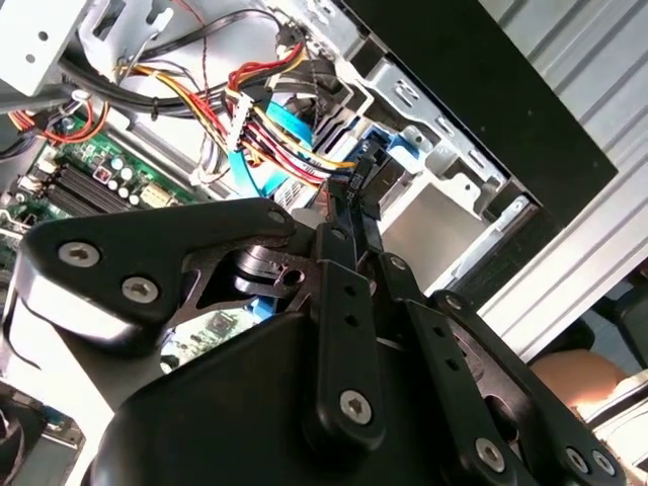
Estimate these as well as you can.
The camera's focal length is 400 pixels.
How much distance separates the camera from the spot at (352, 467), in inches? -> 2.4 inches.
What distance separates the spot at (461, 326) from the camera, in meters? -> 0.114 meters.
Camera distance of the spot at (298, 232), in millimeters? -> 120 millimeters.
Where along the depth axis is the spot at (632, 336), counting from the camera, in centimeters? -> 65.4 centimeters.
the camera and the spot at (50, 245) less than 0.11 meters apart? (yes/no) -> Yes.
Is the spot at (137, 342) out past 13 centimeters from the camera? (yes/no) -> No.
